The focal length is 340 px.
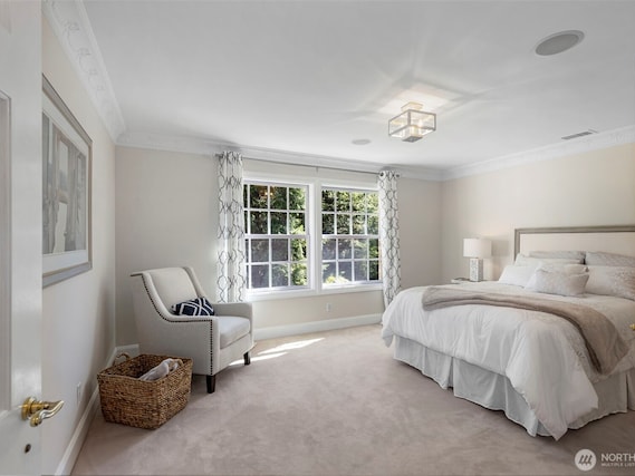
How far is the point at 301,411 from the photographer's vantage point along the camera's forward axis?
2548 mm

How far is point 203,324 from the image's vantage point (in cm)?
286

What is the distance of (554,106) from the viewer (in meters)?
2.98

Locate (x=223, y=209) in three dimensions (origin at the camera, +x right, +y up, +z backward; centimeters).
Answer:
(-112, 35, -406)

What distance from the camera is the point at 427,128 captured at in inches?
114

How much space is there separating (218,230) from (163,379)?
210 cm

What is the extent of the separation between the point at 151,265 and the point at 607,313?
428cm

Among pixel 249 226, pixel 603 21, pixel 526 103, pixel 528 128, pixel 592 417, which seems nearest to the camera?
pixel 603 21

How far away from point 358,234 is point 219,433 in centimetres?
352

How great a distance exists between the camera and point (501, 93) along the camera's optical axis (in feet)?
8.88

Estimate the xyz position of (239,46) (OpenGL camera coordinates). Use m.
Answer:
(-0.48, 1.18, -2.08)

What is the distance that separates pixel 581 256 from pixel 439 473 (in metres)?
3.17

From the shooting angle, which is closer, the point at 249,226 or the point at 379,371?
the point at 379,371

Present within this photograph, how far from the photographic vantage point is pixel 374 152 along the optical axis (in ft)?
14.8

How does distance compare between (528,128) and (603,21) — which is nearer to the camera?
(603,21)

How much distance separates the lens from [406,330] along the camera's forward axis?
11.0ft

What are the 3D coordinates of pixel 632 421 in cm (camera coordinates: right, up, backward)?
(223, -130, -237)

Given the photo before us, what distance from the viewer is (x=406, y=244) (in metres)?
5.49

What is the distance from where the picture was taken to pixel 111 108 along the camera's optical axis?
2.94m

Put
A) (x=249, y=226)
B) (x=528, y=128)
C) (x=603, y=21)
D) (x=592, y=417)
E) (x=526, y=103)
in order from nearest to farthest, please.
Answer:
1. (x=603, y=21)
2. (x=592, y=417)
3. (x=526, y=103)
4. (x=528, y=128)
5. (x=249, y=226)

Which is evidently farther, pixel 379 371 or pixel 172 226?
pixel 172 226

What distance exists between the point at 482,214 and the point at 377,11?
4083 millimetres

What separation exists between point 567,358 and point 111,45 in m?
3.48
